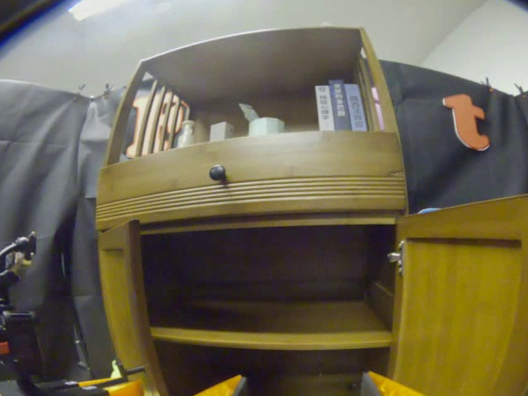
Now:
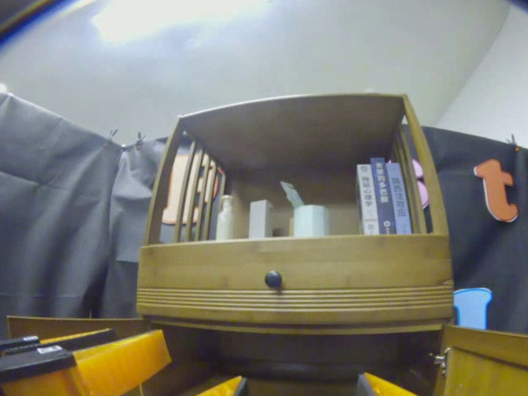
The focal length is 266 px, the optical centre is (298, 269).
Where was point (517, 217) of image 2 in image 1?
[489, 147]
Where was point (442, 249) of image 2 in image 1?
[392, 144]
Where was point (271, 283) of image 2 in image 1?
[216, 177]
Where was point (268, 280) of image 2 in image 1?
[213, 174]
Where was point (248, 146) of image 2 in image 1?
[209, 77]
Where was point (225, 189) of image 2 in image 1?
[188, 119]
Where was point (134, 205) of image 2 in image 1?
[101, 145]
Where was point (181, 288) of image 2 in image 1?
[135, 197]
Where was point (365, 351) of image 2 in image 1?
[329, 267]
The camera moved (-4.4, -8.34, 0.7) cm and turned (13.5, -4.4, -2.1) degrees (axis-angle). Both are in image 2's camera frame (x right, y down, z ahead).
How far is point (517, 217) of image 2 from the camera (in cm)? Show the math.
In image 1: (489, 147)
Lens distortion: too large to triangulate
Depth by eye ≈ 67.7 cm
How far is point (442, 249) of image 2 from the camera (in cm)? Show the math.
In image 1: (392, 144)
Lens distortion: too large to triangulate
Depth by eye ≈ 33.8 cm
